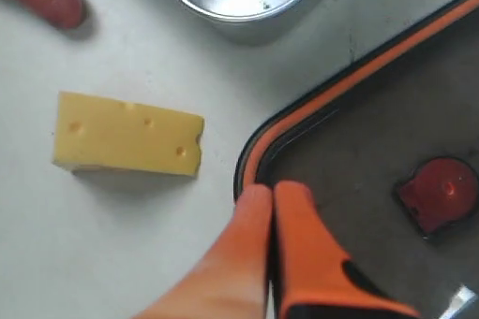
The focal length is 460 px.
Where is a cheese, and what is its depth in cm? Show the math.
Position in the image: (130, 136)
Opposite edges: (55, 130), (201, 146)
Apparent size = √((201 − 55)² + (146 − 130)²) = 147 px
Real size ≈ 7.1 cm
Depth = focal length × real size / apparent size = 460 × 7.1 / 147 = 22.2 cm
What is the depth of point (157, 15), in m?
0.27
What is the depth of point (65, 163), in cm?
21.0
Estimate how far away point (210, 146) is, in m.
0.25
